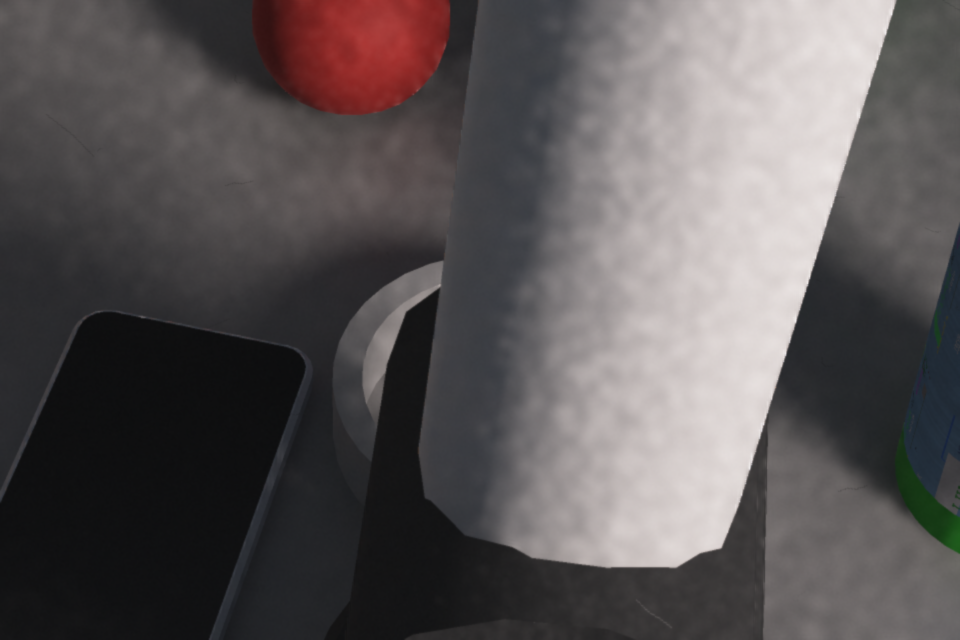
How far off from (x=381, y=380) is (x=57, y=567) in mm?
113

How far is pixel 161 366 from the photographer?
69.1 centimetres

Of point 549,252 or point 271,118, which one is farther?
point 271,118

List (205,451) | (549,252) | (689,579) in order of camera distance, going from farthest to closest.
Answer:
(205,451) → (689,579) → (549,252)

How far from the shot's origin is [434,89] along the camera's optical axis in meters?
0.781

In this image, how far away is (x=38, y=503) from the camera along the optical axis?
658 millimetres

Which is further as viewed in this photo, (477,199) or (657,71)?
(477,199)

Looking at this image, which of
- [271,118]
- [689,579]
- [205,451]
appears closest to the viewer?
[689,579]

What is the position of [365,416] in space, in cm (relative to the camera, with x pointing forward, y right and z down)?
(66.2, -3.2, 2.7)

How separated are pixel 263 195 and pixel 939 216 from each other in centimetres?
21.1

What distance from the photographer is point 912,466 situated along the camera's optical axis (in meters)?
0.669

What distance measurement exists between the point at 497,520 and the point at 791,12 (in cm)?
14.9

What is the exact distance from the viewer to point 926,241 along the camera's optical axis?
745 millimetres

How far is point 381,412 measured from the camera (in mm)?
558

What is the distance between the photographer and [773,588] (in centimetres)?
65.9

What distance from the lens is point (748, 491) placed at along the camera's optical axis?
1.719 ft

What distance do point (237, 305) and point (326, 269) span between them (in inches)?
1.18

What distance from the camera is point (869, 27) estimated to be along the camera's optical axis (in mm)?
387

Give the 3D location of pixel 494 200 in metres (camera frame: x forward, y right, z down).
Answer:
(0.425, 0.003, -0.021)

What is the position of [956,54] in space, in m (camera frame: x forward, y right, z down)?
(0.801, 0.159, -0.088)

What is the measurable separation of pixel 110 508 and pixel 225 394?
0.050 m

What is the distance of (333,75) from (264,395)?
110 mm
